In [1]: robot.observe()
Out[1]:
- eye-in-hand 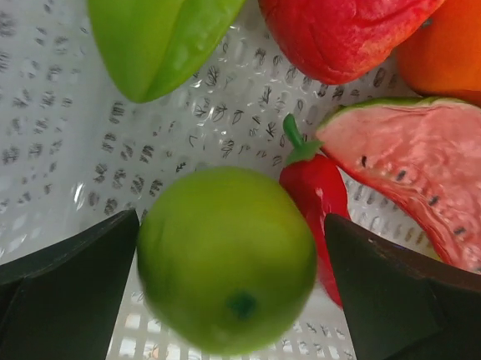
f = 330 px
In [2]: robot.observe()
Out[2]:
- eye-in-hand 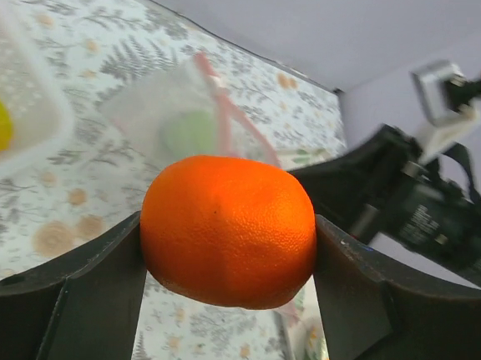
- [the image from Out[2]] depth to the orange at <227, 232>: 10.8 cm
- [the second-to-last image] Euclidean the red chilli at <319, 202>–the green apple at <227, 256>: 6.5 cm
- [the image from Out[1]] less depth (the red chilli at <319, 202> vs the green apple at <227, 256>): the green apple
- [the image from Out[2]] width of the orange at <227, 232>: 6.4 cm
